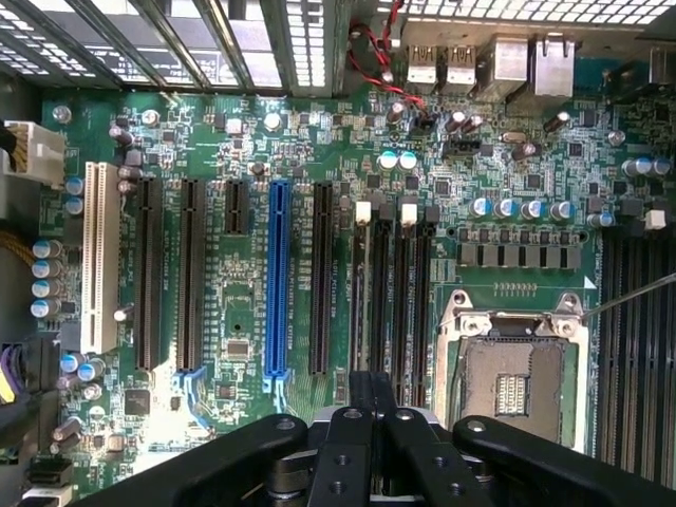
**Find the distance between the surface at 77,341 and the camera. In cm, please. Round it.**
19 cm

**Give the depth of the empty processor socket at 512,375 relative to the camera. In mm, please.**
203 mm

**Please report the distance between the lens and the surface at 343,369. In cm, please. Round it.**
20 cm

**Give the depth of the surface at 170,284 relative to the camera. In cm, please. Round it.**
20 cm

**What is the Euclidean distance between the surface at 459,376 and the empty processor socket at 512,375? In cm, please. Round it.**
3 cm

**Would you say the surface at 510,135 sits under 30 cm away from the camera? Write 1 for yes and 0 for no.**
1

